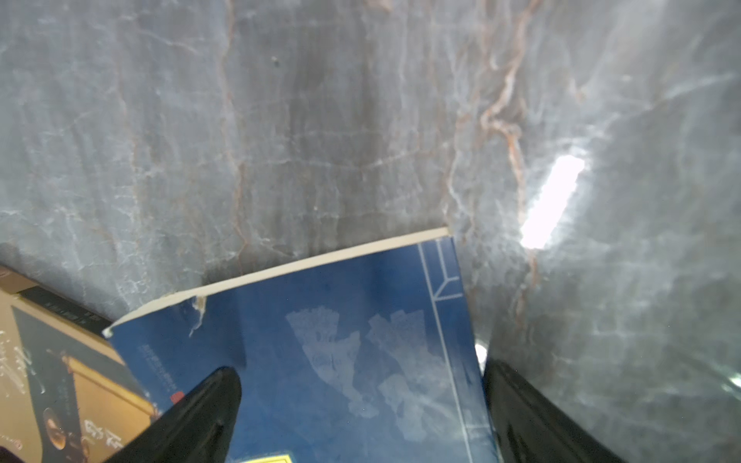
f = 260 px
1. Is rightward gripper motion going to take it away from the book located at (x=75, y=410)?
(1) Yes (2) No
1
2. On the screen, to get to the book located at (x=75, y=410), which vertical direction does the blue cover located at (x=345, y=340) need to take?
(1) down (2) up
1
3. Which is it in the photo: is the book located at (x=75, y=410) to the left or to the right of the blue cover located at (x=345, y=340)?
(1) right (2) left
2
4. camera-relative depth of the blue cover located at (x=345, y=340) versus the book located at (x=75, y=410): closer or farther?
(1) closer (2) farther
1
